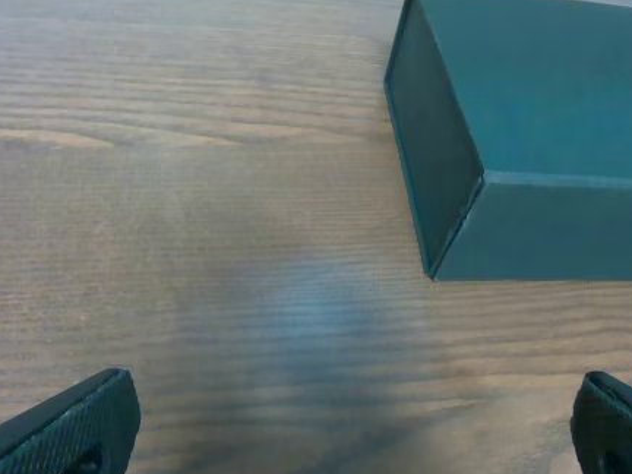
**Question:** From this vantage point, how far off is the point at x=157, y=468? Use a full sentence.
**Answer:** The scene depth at the point at x=157, y=468 is 0.192 meters.

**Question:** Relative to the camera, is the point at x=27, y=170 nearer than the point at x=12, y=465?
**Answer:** no

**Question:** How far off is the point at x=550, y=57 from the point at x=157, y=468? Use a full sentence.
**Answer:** The vector from the point at x=157, y=468 to the point at x=550, y=57 has a length of 0.279 meters.

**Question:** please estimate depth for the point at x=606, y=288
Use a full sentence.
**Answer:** Measured from the camera, the point at x=606, y=288 is 0.267 meters away.

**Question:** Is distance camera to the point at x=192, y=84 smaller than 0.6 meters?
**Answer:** yes

